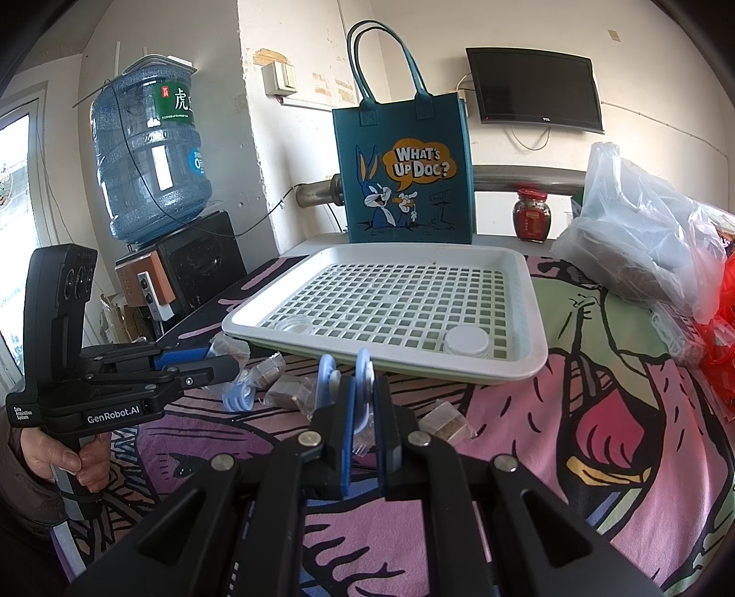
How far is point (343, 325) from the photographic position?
295 mm

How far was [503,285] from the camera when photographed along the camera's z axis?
314 millimetres

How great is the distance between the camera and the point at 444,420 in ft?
0.534

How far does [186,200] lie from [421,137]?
0.470 metres

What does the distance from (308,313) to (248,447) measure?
174 mm

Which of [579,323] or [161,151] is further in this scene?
[161,151]

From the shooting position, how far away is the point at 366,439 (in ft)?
0.562

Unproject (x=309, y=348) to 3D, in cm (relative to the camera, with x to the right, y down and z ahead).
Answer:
(-4.4, 3.1, 22.3)

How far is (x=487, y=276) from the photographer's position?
0.338 metres

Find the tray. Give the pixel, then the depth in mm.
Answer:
(535, 331), 193 mm

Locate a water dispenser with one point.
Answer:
(152, 166)

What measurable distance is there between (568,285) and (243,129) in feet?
2.229

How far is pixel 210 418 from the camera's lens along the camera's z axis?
0.208m

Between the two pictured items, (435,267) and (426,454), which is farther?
(435,267)

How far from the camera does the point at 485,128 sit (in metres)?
1.200

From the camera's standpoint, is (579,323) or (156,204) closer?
(579,323)

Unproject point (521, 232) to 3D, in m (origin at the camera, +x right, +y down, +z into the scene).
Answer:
(0.312, -0.154, 0.483)

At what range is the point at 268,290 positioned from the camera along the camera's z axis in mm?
343

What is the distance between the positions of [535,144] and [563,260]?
1.284 metres

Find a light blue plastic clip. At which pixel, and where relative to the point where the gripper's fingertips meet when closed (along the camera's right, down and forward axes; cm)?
(363,374), offset (-0.1, -0.8, -0.8)
